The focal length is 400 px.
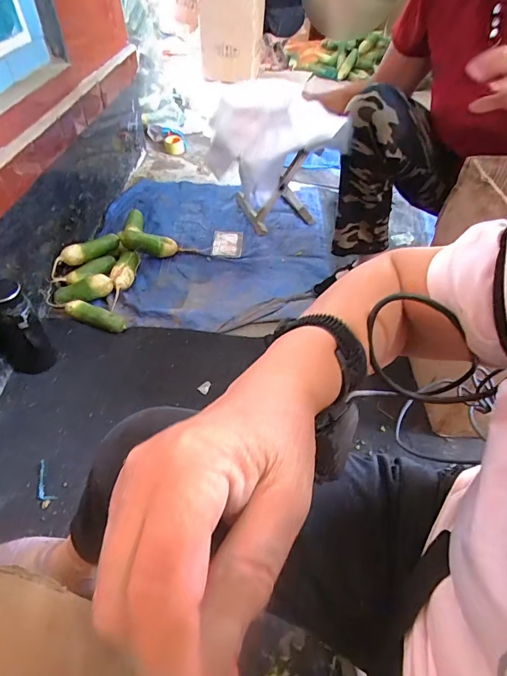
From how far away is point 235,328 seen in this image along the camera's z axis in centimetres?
106.9

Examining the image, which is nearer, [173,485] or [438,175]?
[173,485]

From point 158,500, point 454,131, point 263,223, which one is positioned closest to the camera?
point 158,500

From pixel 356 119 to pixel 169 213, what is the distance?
2.513 feet

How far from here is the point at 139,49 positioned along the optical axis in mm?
1318

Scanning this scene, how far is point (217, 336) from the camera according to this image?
3.417 feet

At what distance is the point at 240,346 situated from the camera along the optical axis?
3.376ft

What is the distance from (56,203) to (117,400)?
0.57 m

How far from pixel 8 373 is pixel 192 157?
1098mm

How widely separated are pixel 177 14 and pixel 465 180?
7.470ft

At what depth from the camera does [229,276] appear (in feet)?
3.97

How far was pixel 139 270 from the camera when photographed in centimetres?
120.8

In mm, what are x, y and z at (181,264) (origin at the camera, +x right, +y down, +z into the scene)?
(-220, -225, 1212)

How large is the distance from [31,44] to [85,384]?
79.8 centimetres

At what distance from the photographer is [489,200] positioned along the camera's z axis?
643 mm

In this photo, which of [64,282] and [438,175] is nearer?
[438,175]

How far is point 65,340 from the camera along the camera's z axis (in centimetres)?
100.4

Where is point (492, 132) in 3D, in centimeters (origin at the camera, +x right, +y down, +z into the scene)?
(44.3, -38.1, 73.6)

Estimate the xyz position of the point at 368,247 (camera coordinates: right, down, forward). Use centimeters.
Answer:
(29.4, -23.1, 101.7)

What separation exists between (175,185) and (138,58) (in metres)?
0.42

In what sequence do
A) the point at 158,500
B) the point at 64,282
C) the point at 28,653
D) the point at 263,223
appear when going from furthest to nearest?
the point at 263,223, the point at 64,282, the point at 28,653, the point at 158,500

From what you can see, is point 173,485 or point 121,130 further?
point 121,130

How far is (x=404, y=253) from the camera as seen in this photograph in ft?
1.09
